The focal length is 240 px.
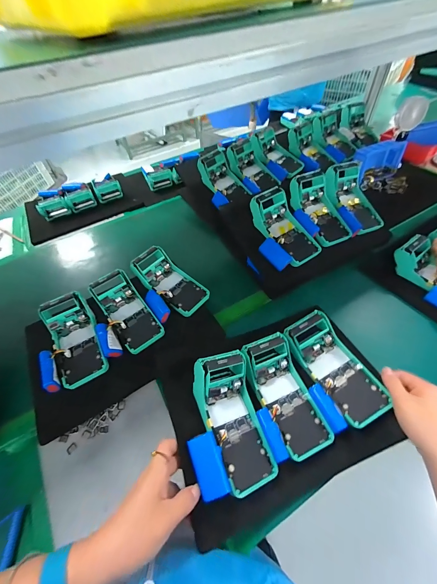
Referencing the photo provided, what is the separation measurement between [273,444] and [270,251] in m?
0.339

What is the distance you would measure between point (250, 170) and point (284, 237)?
316 millimetres

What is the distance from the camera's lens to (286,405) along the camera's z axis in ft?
1.247

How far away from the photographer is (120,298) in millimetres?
499

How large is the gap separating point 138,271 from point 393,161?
81.9 centimetres

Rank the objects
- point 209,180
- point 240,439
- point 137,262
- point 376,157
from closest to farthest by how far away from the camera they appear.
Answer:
1. point 240,439
2. point 137,262
3. point 209,180
4. point 376,157

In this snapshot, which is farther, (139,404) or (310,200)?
(310,200)

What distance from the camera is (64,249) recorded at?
0.748m

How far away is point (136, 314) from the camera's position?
1.609ft

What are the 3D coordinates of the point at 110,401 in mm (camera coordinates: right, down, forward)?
(-183, 187, 414)

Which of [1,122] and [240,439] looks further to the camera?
[240,439]

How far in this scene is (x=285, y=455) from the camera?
32.8cm

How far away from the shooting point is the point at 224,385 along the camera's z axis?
0.367m

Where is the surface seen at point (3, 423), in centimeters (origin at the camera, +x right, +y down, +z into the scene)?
(-34.5, 21.1, 38.9)

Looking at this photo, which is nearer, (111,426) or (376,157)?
(111,426)

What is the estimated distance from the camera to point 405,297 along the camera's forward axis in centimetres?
51.6

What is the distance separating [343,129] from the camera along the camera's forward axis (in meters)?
0.820

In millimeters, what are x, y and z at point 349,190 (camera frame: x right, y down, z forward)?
(321, -250, 596)

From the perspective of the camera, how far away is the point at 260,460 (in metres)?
0.329

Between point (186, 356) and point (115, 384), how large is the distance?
0.131m

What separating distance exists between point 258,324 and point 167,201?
0.533m

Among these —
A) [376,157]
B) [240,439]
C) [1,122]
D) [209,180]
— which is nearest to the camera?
[1,122]

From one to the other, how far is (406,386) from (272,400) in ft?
0.632
